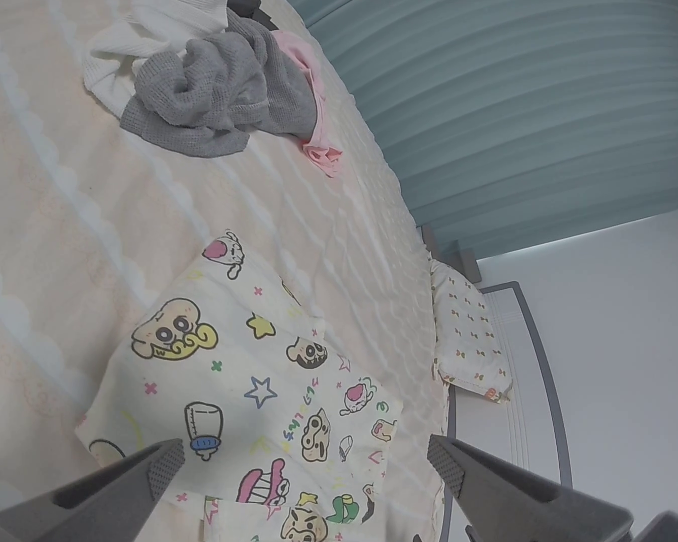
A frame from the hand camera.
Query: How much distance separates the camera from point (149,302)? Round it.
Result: The distance from the camera to point (149,302) is 15 cm.
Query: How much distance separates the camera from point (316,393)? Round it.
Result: The distance from the camera to point (316,393) is 22 cm.
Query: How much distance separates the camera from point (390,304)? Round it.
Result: The distance from the camera to point (390,304) is 59 cm.
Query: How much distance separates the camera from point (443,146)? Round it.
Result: The distance from the camera to point (443,146) is 135 cm.
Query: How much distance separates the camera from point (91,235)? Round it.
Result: The distance from the camera to point (91,235) is 13 cm.
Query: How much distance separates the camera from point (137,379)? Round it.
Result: The distance from the camera to point (137,379) is 10 cm.
